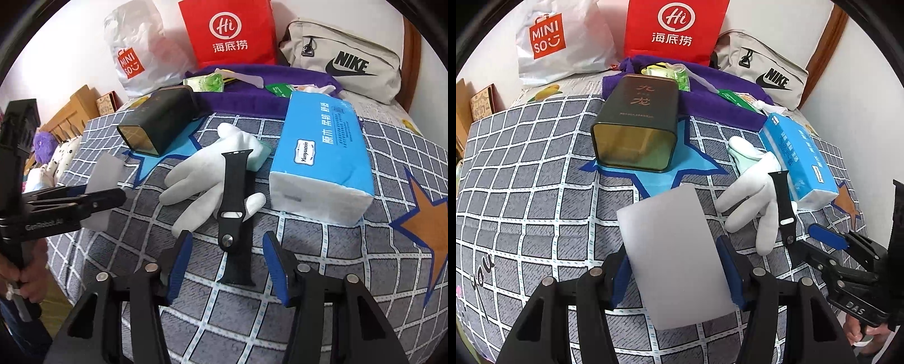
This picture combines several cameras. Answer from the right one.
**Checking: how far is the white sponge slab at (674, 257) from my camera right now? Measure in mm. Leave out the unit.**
88

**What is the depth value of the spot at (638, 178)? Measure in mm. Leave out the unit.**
180

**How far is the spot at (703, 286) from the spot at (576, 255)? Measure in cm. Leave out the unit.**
10.7

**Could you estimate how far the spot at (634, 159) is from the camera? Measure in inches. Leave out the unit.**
6.8

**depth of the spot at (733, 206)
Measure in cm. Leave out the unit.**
18.2

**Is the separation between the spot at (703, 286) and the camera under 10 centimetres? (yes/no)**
yes

